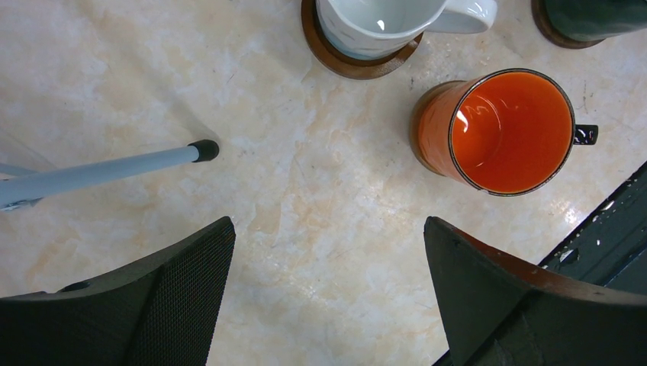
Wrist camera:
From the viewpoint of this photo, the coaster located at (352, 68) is 292 mm away.
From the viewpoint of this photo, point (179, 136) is 303 mm away.
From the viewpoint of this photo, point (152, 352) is 80 mm away.
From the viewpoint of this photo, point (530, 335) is 71 mm away.
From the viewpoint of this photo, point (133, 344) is 72 mm away.
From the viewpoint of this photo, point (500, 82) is 238 mm away.
